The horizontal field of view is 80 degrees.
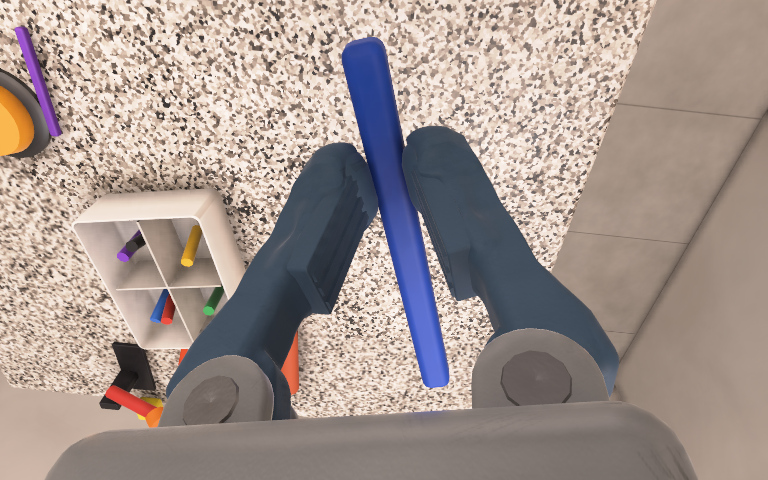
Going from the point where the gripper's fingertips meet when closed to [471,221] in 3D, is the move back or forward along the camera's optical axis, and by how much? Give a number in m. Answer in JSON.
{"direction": "back", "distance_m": 0.032}

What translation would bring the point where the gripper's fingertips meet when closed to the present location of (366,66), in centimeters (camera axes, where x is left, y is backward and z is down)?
(0.6, 2.0, -2.0)

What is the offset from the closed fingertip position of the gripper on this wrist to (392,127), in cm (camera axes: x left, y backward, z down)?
(0.0, 1.2, -0.8)

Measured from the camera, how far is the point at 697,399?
1479 mm

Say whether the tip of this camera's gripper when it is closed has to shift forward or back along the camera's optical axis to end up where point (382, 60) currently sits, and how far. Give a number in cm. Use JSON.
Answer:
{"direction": "back", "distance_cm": 2.0}

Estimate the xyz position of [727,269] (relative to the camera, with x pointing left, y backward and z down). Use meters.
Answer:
(-1.056, -1.410, 0.091)

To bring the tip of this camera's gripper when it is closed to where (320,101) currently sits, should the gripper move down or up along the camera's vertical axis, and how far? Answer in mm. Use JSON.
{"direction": "up", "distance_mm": 136}

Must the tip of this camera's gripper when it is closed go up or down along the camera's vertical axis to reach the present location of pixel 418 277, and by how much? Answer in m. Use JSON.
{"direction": "down", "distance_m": 0.030}

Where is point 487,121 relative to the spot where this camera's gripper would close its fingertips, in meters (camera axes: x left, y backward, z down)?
(-0.115, -0.394, -0.115)

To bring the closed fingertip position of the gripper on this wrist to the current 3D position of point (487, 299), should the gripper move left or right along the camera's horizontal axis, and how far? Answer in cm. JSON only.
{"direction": "right", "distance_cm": 1.7}

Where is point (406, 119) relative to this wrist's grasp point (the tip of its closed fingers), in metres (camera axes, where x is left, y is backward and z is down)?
(-0.024, -0.397, -0.118)

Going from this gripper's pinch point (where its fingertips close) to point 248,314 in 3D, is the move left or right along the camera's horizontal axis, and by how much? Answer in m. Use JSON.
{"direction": "left", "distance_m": 0.027}

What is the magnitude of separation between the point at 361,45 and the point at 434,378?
113 mm

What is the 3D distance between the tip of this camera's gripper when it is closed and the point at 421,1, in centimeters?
39.5

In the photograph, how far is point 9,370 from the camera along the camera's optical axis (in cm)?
81.9

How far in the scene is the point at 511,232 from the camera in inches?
3.40

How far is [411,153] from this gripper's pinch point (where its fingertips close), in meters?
0.015

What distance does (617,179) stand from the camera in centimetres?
147.0
